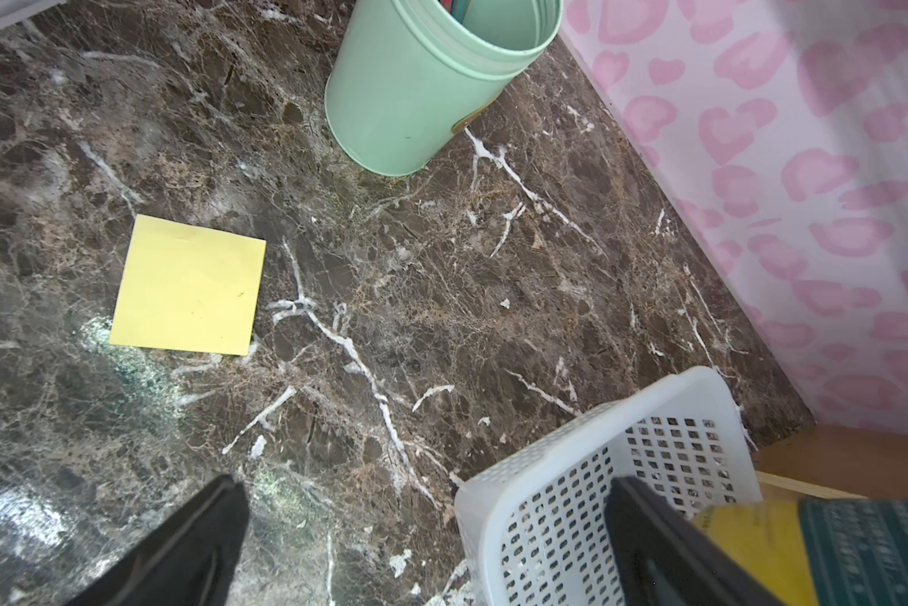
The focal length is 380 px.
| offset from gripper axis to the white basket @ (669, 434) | 8.8 inches right, 7.5 inches down |
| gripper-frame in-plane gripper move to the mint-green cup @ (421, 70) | 0.1 inches left, 3.5 inches up |
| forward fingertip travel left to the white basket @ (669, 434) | 7.5 inches |
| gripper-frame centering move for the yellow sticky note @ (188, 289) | 6.1 inches left, 1.3 inches down |
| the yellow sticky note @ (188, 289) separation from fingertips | 8.9 inches |
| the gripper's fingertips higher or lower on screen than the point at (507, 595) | higher |
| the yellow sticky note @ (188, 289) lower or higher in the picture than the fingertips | higher |
